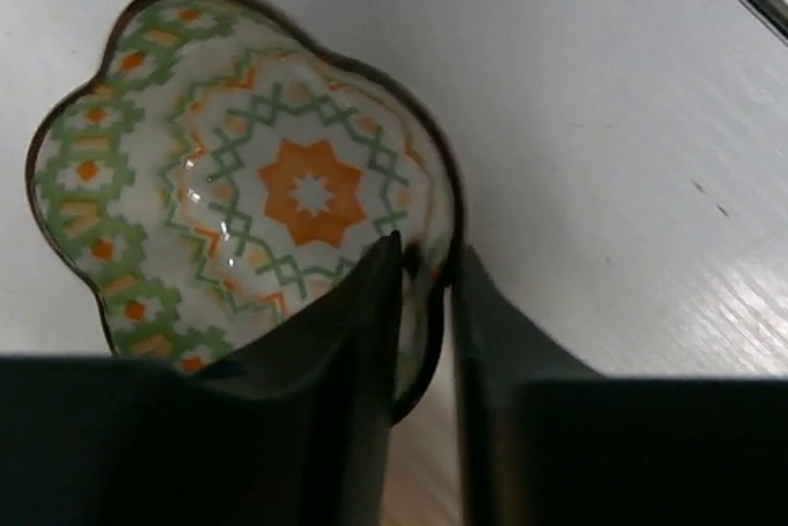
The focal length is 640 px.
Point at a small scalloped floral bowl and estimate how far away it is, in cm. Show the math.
Location: (232, 160)
Edge pixels: (33, 143), (461, 232)
Size in pixels = sqrt((461 - 33)**2 + (232 - 143)**2) = 437 px
Physical size ~ 9.8 cm
Distance from the camera = focal length * physical size / size in pixels = 640 * 9.8 / 437 = 14.4 cm
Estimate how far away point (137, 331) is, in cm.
14.8
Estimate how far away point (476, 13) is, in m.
0.143
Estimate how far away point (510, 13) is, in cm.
14.1
